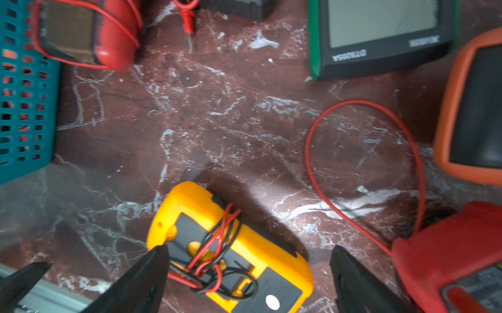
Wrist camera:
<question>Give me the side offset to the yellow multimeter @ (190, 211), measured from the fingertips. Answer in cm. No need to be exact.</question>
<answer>left: 5</answer>
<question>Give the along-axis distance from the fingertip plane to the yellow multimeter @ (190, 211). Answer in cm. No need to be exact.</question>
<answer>4</answer>
